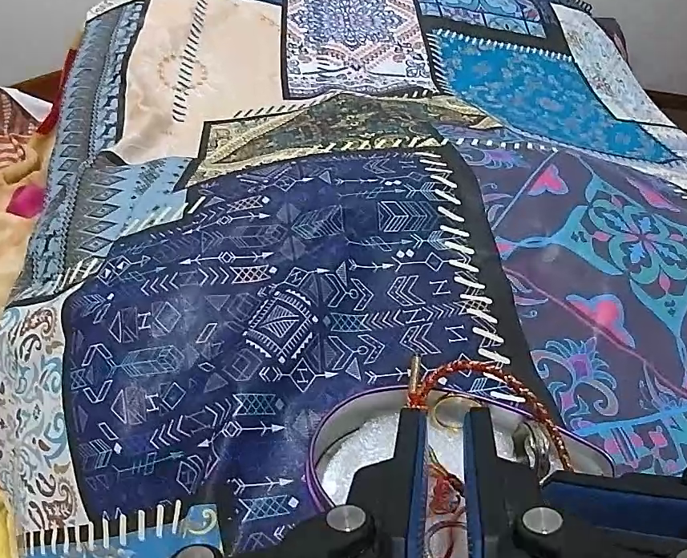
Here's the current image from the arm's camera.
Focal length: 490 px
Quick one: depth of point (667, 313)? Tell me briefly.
Maybe 0.219 m.

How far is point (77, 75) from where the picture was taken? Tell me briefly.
Close to 0.424 m.

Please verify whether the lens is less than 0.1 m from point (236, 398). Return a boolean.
false

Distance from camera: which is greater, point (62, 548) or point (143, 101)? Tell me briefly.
Point (143, 101) is the more distant one.

